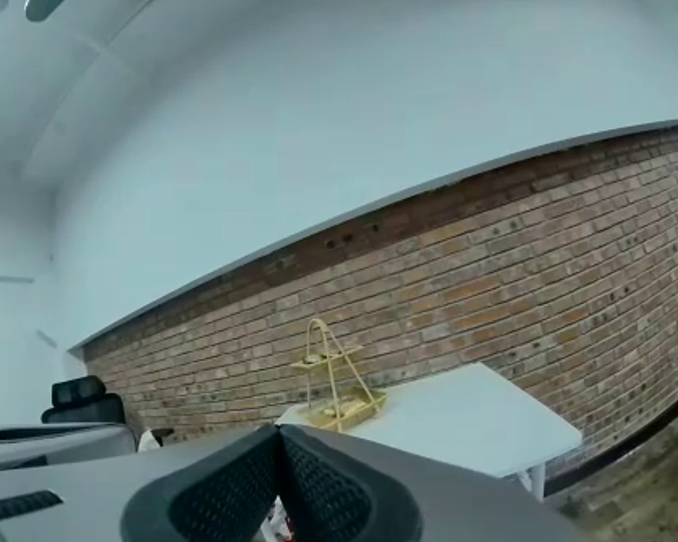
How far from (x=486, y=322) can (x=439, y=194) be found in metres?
0.521

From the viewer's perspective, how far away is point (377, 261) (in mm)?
1009

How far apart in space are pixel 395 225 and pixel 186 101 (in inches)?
55.70

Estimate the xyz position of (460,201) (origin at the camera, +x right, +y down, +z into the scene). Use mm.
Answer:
(486, -280, 979)

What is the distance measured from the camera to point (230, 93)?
112.2cm

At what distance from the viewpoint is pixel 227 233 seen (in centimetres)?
101.7

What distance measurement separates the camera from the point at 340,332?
995 mm

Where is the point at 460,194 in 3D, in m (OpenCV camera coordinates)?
(0.489, -0.307, 0.982)

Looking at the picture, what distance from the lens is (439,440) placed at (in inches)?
18.57

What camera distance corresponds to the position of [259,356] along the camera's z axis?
104.2cm

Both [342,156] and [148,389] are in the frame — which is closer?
[342,156]

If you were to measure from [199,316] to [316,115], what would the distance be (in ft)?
3.671

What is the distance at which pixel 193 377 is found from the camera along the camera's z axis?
1.094 meters

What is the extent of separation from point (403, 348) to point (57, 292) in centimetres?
290.3

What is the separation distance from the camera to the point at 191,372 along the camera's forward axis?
3.613 ft

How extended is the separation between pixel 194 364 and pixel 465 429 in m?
1.247

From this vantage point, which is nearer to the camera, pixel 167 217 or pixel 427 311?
pixel 427 311

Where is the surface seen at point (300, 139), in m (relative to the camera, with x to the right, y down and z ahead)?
(-0.144, -0.561, 1.004)

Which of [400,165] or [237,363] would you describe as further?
[237,363]

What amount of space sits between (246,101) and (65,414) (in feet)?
6.604

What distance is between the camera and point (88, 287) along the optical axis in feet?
4.070
